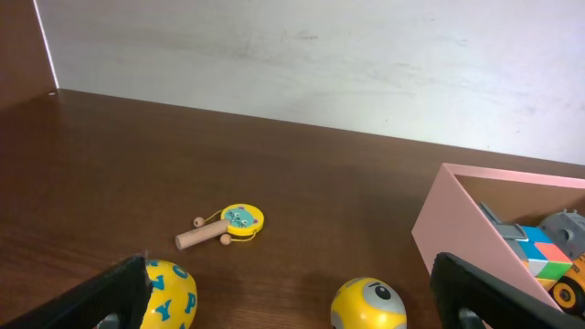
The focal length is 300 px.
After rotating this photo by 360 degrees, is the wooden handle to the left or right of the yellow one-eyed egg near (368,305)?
Left
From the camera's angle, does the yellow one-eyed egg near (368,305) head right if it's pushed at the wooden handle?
No
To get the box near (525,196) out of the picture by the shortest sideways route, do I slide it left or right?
Right
